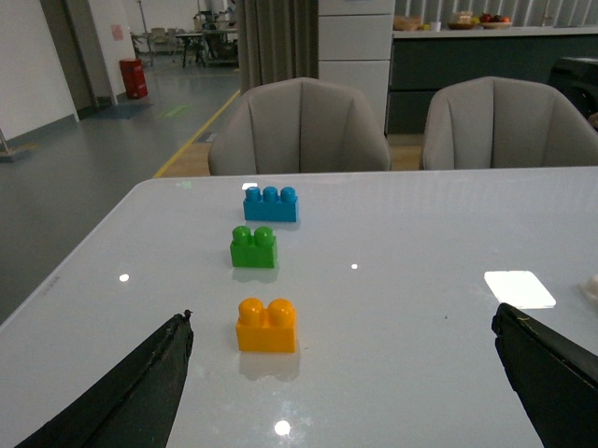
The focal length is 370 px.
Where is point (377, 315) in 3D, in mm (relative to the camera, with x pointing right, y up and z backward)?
(97, -108, -468)

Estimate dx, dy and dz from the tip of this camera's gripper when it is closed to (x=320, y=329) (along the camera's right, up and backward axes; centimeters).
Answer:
(1.6, -9.9, -34.7)

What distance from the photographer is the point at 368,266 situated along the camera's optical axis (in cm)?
56.1

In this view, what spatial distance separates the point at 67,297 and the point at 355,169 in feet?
2.42

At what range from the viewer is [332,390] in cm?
37.7

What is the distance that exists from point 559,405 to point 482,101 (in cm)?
109.5

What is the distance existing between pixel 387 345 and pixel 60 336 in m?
0.40

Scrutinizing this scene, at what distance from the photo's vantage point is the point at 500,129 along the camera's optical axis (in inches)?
40.19

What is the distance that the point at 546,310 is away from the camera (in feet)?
1.51

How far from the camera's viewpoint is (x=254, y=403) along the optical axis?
0.37 meters

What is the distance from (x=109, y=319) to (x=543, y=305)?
557 mm

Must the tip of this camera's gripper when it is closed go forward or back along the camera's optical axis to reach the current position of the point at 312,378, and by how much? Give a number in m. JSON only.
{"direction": "forward", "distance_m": 0.288}

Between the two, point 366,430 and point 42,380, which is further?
point 42,380

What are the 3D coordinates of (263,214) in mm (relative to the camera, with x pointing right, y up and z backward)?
(-66, 29, -676)

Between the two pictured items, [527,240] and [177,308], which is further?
[527,240]

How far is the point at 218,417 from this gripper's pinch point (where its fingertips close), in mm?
311

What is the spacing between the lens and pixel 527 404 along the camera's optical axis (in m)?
0.09

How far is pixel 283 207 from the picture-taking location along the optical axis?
663mm

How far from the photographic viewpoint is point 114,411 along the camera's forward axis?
66mm

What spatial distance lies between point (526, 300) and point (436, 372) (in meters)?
0.18

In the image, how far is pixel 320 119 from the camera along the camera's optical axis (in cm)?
100.4

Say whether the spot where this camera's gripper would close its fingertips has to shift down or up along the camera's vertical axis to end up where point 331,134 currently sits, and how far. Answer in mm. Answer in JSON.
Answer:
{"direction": "up", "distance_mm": 281}

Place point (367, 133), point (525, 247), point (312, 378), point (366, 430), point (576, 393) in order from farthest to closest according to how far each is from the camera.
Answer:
point (367, 133), point (525, 247), point (312, 378), point (366, 430), point (576, 393)

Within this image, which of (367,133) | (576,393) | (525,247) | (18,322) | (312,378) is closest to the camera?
(576,393)

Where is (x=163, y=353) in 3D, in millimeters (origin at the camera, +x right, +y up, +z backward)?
(-30, -27, -82)

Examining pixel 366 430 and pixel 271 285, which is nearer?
pixel 366 430

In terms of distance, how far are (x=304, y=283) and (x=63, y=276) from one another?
0.37 m
